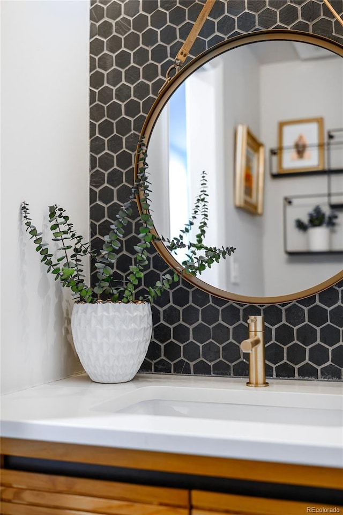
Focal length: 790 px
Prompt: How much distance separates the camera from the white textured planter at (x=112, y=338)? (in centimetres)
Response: 167 cm

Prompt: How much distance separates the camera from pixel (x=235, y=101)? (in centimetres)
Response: 179 cm

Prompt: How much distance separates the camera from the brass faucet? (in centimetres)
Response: 167 cm

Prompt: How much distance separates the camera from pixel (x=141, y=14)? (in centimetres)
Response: 190 cm

